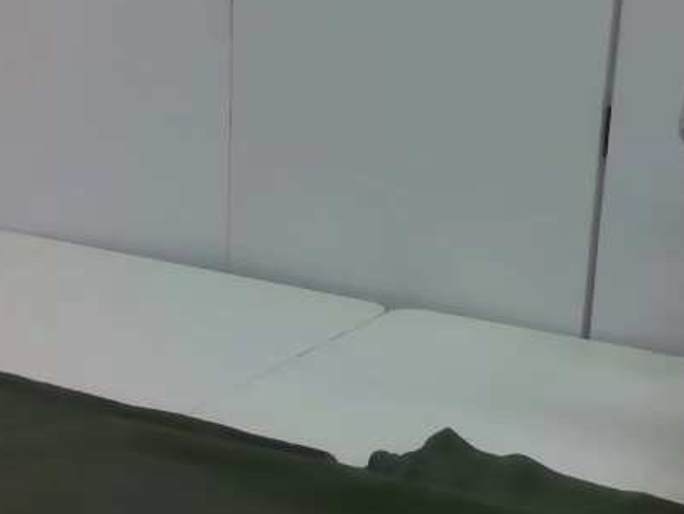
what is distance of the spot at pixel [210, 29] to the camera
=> 40.4 inches
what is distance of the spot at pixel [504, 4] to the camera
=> 34.8 inches
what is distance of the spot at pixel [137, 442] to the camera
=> 25.0 inches
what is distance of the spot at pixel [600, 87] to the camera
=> 34.0 inches
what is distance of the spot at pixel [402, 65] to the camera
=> 37.0 inches
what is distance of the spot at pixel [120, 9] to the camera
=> 42.1 inches
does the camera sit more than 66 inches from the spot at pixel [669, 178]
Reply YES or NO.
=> NO
